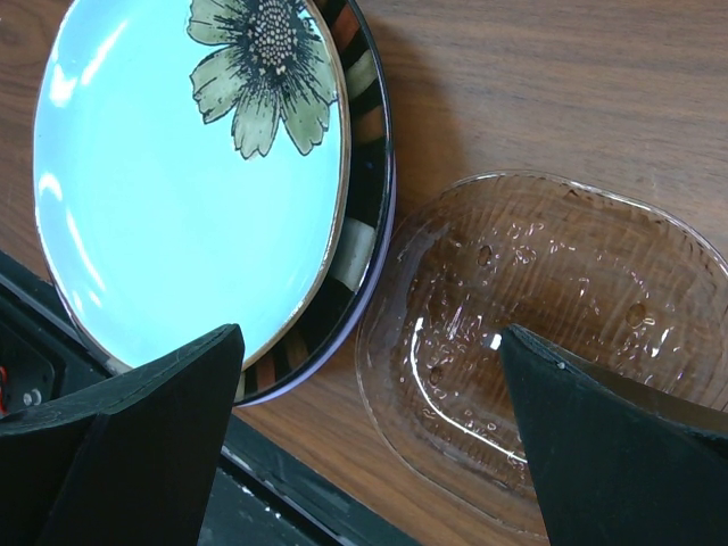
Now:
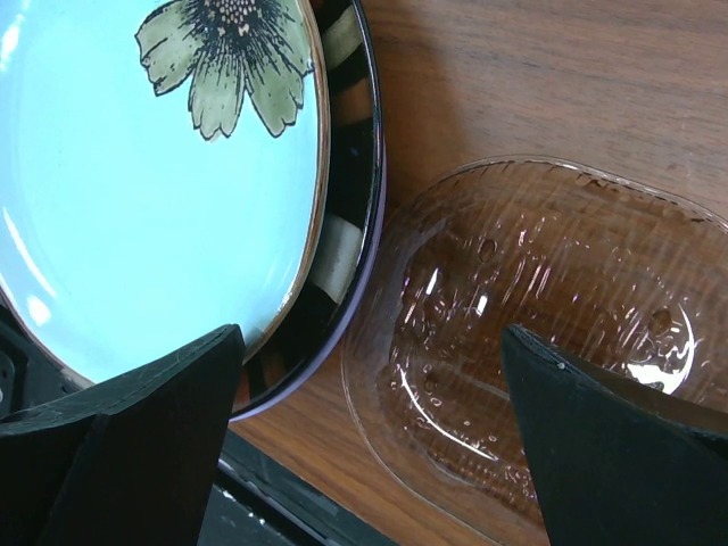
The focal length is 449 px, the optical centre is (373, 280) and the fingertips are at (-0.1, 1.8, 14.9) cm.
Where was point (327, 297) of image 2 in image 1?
[344, 287]
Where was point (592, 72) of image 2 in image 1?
[569, 103]
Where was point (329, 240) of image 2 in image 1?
[347, 239]
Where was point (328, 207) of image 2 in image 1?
[347, 211]
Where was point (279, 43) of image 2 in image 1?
[310, 80]
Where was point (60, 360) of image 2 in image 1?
[107, 350]
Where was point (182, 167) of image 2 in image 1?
[223, 182]
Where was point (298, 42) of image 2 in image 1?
[326, 78]
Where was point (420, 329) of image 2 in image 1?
[425, 327]
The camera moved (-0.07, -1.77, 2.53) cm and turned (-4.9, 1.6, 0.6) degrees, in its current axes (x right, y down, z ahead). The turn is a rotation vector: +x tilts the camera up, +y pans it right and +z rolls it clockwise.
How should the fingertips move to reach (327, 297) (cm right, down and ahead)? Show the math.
Match in image 1: (344, 287)
Lens distortion: small
With the camera's turn undone = (344, 287) rotated by (4.9, -1.6, -0.6) degrees = (331, 249)
Disparity in y = 249 - 297 = -48 px
Pixels from centre = 249 - 280 = -31 px
Depth = (focal length * move down - pixels from centre * move ahead) / disparity = (449 * (-1.77) - (-31) * 2.53) / (-48) = (-794.73 - (-78.43)) / (-48) = -716.3 / (-48) = 14.9 cm
Right of the camera = (x - centre x) * depth / focal length = (327 - 373) * 14.9 / 449 = -1.5 cm
Down from the camera = (y - centre y) * depth / focal length = (297 - 280) * 14.9 / 449 = 0.6 cm
From the fingertips = (right, down, depth) - fingertips = (-1.5, 0.6, 14.9) - (-0.1, 1.8, 14.9) = (-1.4, -1.2, 0.0) cm
Would the fingertips close on that exact spot? maybe
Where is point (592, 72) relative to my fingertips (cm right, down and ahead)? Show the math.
Match in image 1: (569, 103)
Lens distortion: small
With the camera's turn undone = (569, 103) rotated by (4.9, -1.6, -0.6) degrees = (559, 57)
Disparity in x = 559 - 592 = -33 px
Pixels from centre = 559 - 373 = 186 px
Depth = (focal length * move right - pixels from centre * move ahead) / disparity = (449 * (-0.07) - 186 * 2.53) / (-33) = (-31.43 - 470.58) / (-33) = -502.01 / (-33) = 15.2 cm
Right of the camera = (x - centre x) * depth / focal length = (592 - 373) * 15.2 / 449 = 7.4 cm
Down from the camera = (y - centre y) * depth / focal length = (72 - 280) * 15.2 / 449 = -7.0 cm
From the fingertips = (right, down, depth) - fingertips = (7.4, -7.0, 15.2) - (-0.1, 1.8, 14.9) = (7.5, -8.8, 0.3) cm
Would the fingertips close on that exact spot? no
